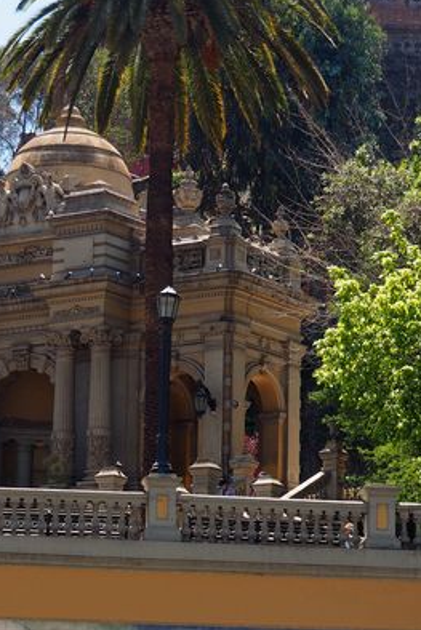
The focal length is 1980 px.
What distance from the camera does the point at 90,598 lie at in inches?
1082

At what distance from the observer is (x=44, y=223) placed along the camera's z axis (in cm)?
4311

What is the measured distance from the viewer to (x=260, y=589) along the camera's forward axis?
27763mm

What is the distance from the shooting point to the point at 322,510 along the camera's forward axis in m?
28.4

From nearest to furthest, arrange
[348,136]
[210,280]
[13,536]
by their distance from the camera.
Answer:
[13,536], [210,280], [348,136]

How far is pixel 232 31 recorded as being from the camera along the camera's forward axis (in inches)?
1365

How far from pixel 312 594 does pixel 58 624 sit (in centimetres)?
361

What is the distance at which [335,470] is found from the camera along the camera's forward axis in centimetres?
4016

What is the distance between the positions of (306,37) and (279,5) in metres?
30.8

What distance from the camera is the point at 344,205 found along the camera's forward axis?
5088 centimetres

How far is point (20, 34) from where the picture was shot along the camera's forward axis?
36.2 meters

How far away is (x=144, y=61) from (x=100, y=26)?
5.71 feet

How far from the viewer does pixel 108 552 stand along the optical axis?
90.2 feet

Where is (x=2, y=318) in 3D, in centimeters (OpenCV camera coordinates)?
(-455, 9, 4332)

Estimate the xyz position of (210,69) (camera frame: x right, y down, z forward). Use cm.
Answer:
(0, -442, 3592)

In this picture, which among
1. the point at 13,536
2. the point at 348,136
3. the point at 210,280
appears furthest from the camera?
the point at 348,136

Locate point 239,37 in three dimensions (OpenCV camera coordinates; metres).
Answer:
(0.50, -4.87, 35.07)

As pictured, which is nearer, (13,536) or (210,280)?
(13,536)

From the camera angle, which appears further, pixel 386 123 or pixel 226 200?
pixel 386 123

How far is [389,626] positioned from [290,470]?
15.3 m

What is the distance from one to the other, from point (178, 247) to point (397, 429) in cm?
1078

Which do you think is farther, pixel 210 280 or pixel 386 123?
pixel 386 123

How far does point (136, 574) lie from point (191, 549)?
841 millimetres
